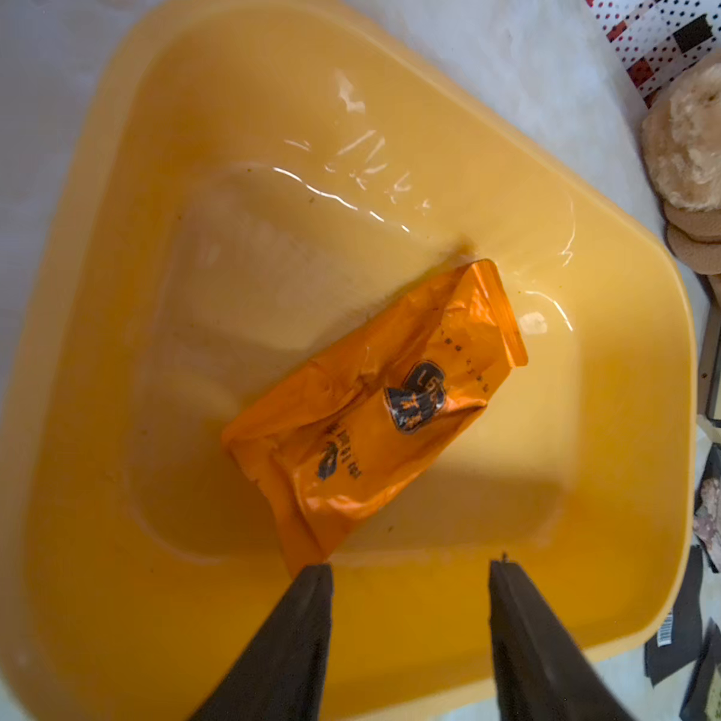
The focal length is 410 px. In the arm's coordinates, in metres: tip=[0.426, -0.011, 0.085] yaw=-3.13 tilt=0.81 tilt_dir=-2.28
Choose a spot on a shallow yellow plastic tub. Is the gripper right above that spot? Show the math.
Shallow yellow plastic tub: at (637, 405)
Spot straight below the gripper: (325, 532)
Gap right in the image ≈ 0.170 m
Gap up in the image ≈ 0.039 m
Image right, in the arm's axes = (cos(yaw), sin(yaw)) = (cos(-3.13), sin(-3.13)) = (-1.000, -0.012)
Image up, in the arm's axes = (-sin(yaw), cos(yaw)) = (0.012, -1.000)
Move = gap right * image right + gap up * image up = 0.170 * (-1.000, -0.012) + 0.039 * (0.012, -1.000) = (-0.170, -0.041) m
Target = tip + move = (0.426, -0.011) + (-0.170, -0.041) = (0.256, -0.052) m
Length of the move = sqrt((-0.170)^2 + (-0.041)^2) = 0.175 m
Lined up (within 0.02 m)? 0.175 >= 0.02, so no
